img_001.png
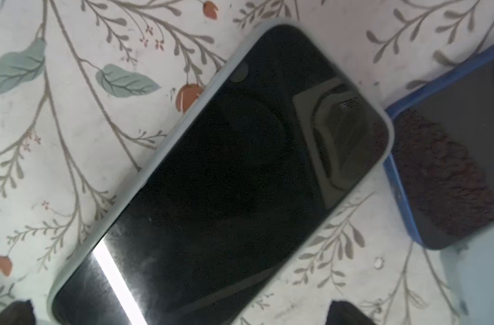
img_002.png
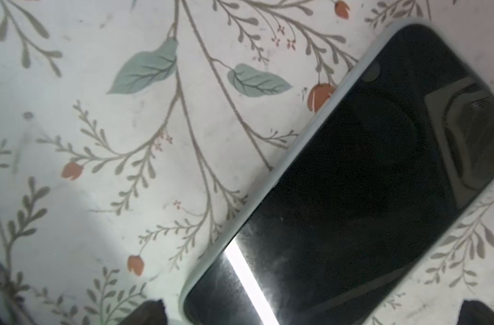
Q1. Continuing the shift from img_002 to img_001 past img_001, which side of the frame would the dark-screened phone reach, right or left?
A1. left

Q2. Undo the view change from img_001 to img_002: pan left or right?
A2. right

